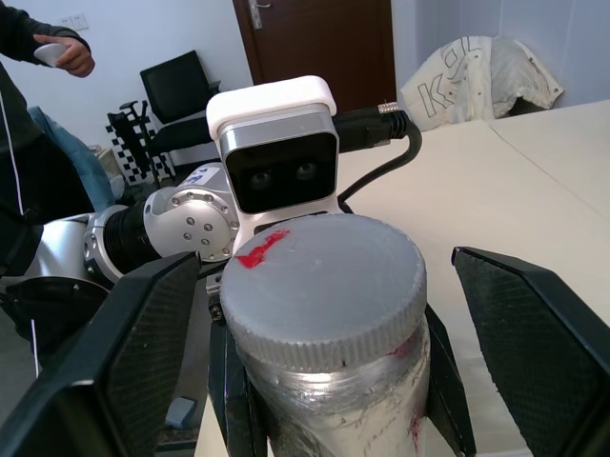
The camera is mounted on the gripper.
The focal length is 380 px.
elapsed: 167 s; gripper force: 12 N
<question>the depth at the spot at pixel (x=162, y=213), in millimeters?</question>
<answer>242</answer>
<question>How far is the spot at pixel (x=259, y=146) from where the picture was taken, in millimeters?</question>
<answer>124</answer>
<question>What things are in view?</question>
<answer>A capped container, grippers, a robot arm, a table, a chair, a door, a bag and part of a person.</answer>
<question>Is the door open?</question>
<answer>No, it's closed.</answer>
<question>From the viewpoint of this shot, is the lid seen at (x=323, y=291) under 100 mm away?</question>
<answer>Yep</answer>
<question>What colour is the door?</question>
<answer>Dark brown.</answer>
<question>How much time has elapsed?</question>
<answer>167 seconds have elapsed.</answer>
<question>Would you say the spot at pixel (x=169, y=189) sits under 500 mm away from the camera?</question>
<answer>Yep</answer>
